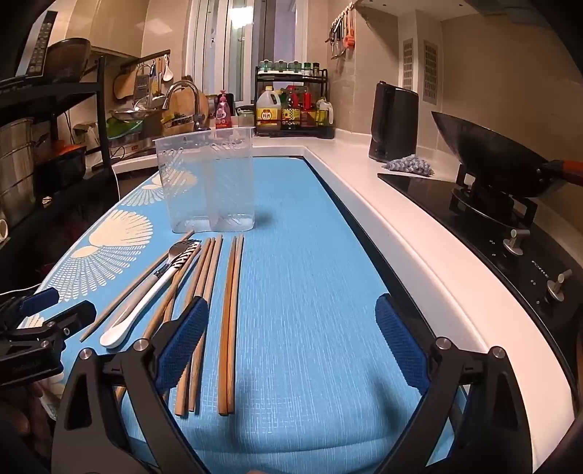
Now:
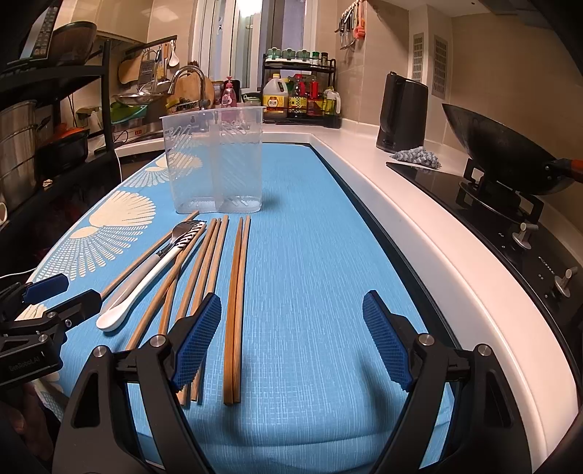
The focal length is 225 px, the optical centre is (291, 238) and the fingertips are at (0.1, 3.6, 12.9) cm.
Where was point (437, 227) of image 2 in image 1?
[427, 240]
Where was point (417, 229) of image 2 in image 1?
[406, 244]
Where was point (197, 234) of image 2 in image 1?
[192, 254]
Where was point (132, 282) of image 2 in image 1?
[132, 301]
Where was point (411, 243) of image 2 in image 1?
[401, 259]
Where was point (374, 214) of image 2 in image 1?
[365, 230]
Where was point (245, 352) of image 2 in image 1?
[239, 366]
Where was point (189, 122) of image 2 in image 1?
[182, 142]
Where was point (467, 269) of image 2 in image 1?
[455, 282]
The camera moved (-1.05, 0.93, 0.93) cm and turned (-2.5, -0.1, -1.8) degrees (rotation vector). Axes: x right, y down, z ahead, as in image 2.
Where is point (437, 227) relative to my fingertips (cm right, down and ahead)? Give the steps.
Match in image 1: (427, 240)
Lens distortion: too large to triangulate
Depth ≈ 21.5 cm
Right of the camera ≈ 16.6 cm
Down from the camera ≈ -1.3 cm
Offset = (right, down, depth) - fingertips = (16.6, -1.3, 21.5) - (0.1, 3.6, 12.9) = (16.5, -4.9, 8.6) cm
Between the fingers? no
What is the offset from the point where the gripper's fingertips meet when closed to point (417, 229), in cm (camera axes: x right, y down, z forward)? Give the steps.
Match in image 1: (406, 244)
Lens distortion: too large to triangulate
Depth ≈ 20.7 cm
Right of the camera ≈ 13.1 cm
Down from the camera ≈ -1.0 cm
Offset = (right, down, depth) - fingertips = (13.1, -1.0, 20.7) - (0.1, 3.6, 12.9) = (13.0, -4.6, 7.8) cm
Between the fingers? no
